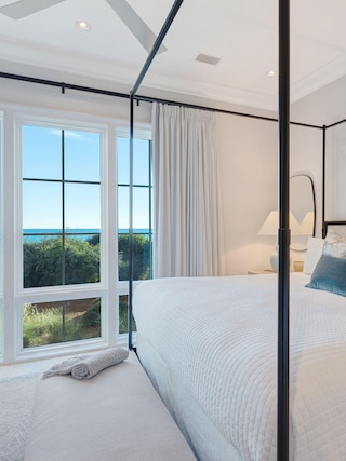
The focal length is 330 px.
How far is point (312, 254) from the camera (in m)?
2.77
